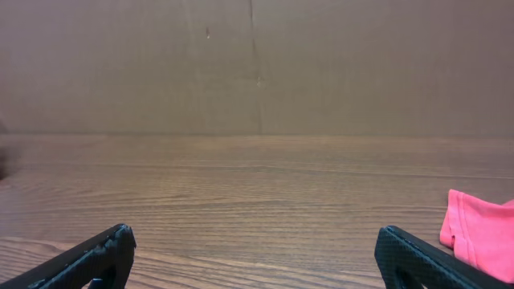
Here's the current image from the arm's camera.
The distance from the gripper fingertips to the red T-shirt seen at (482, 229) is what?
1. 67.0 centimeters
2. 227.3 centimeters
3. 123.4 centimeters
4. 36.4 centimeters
4. 36.4 centimeters

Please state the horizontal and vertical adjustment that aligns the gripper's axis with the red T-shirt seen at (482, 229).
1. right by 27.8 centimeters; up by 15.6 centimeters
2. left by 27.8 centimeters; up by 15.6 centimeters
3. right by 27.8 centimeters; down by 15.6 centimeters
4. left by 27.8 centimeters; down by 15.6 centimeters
3. right by 27.8 centimeters; down by 15.6 centimeters

